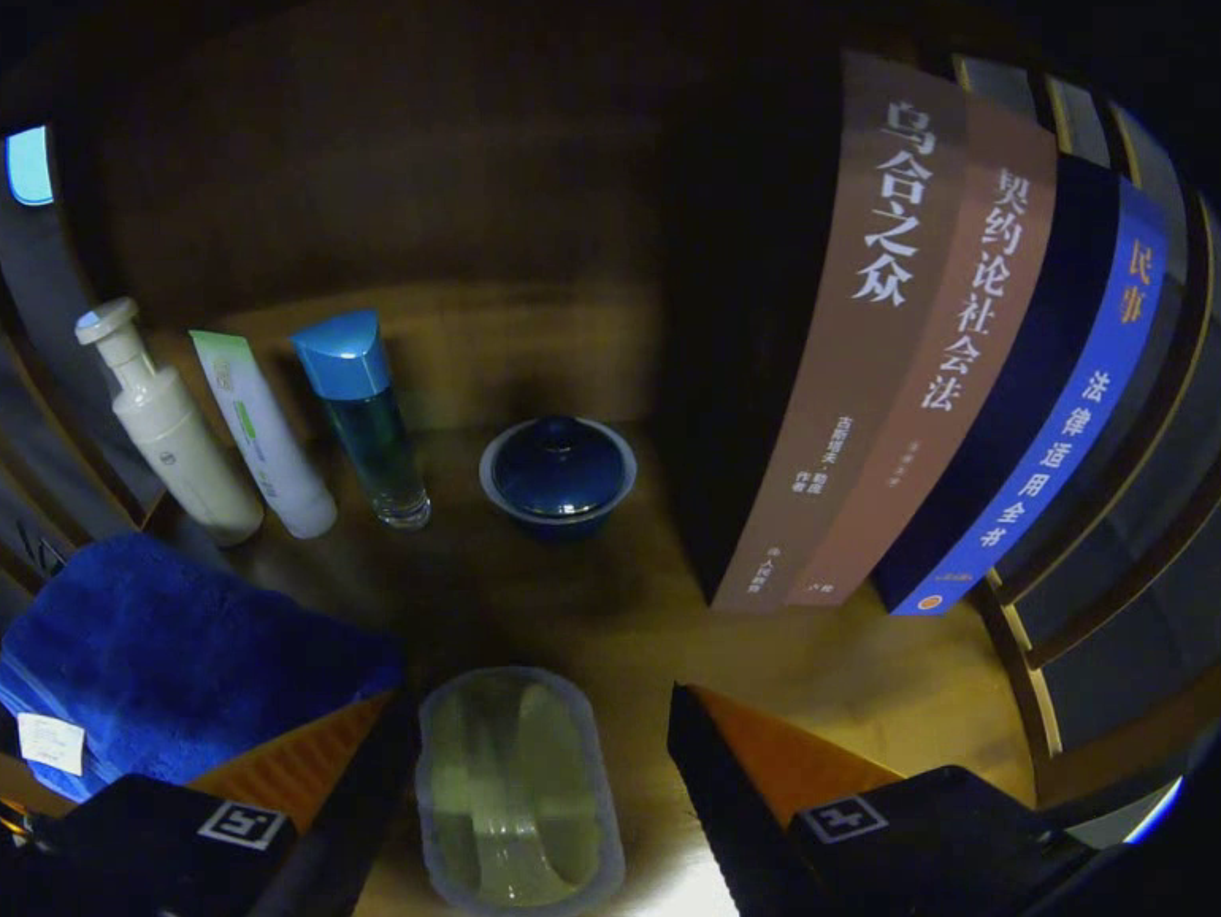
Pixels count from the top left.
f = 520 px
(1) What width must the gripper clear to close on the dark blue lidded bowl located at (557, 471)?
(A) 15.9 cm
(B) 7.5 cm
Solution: (B) 7.5 cm
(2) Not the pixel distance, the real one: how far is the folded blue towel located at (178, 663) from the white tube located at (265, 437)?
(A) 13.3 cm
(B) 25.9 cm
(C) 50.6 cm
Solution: (A) 13.3 cm
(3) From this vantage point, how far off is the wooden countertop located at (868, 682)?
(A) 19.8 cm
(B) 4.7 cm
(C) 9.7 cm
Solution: (A) 19.8 cm
